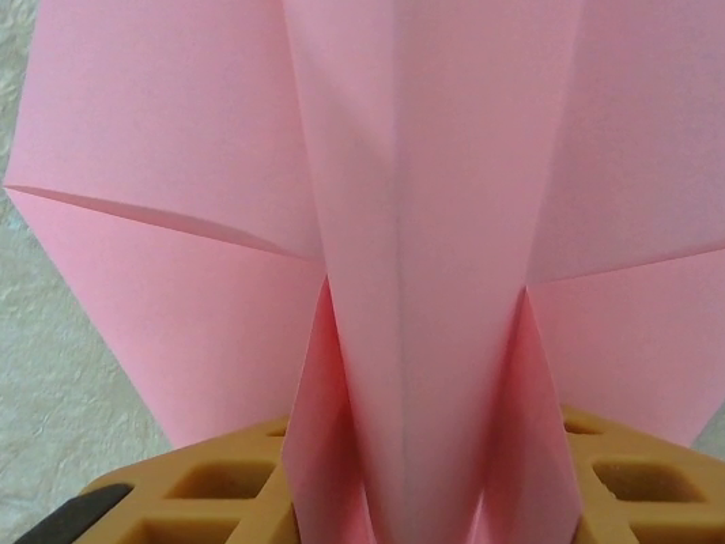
The distance from the gripper fingertips to the paper near [460, 117] is what in cm? No need to be exact. Answer in JSON.
Answer:
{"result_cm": 5}
